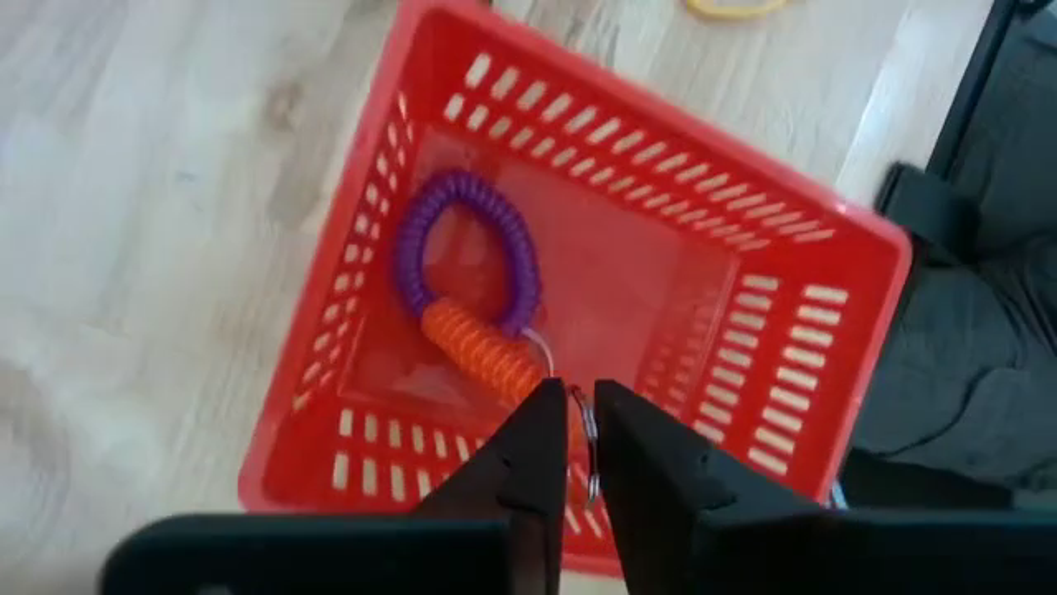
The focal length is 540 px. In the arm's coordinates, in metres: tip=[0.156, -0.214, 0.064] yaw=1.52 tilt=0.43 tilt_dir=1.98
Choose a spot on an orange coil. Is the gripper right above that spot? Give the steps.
Orange coil: at (483, 352)
Where the gripper would land: (515, 352)
Error right in the image ≈ -0.008 m
Error up in the image ≈ 0.000 m
Image right, in the arm's axes = (cos(yaw), sin(yaw)) = (cos(1.52), sin(1.52)) = (0.051, 0.999)
Image up, in the arm's axes = (-sin(yaw), cos(yaw)) = (-0.999, 0.051)
Move = error right · image right + error up · image up = -0.008 · (0.051, 0.999) + 0.000 · (-0.999, 0.051) = (0.000, -0.008) m
Target = tip + move = (0.156, -0.214) + (0.000, -0.008) = (0.156, -0.222) m
Length of the move = √(0.000² + (-0.008)²) = 0.008 m
Lined up (within 0.02 m)? 0.008 < 0.02, so yes
